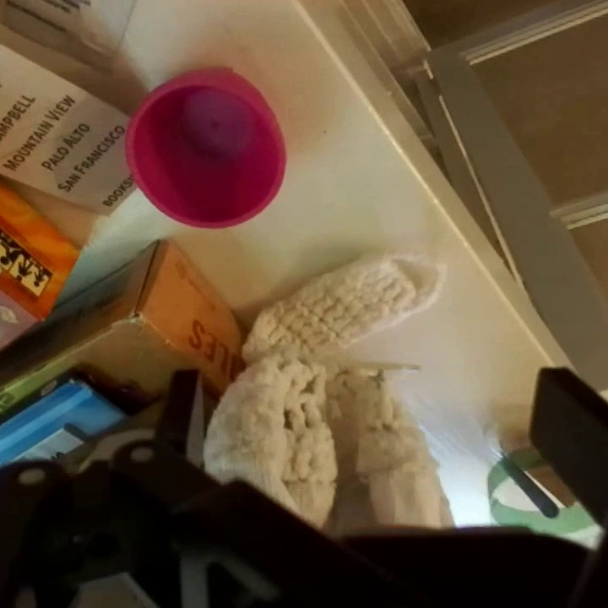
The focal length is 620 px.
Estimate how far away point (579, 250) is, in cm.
67.3
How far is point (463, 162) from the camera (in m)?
0.863
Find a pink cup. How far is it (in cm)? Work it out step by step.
Position in the image: (203, 132)
Edges: (137, 185), (275, 116)
Span in the image = √((275 − 137)² + (185 − 116)²) = 154 px
Physical span ≈ 5.9 cm
Distance from the camera = focal length × physical span ÷ span in the image = 620 × 5.9 ÷ 154 = 23.8 cm
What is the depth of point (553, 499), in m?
0.307
